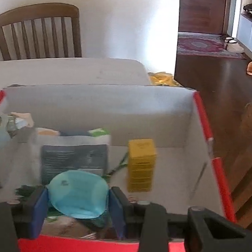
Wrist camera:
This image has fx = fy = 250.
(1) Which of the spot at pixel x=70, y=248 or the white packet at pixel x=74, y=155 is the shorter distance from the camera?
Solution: The spot at pixel x=70, y=248
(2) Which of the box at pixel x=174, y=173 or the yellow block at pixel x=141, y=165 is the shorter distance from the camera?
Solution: The yellow block
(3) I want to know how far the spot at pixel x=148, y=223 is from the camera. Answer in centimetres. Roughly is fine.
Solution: 8 centimetres
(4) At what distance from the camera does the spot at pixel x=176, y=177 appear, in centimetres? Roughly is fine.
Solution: 36 centimetres
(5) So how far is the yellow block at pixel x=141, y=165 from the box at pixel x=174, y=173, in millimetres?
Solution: 86 millimetres
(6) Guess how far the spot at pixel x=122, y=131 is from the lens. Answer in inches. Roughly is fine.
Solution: 15 inches
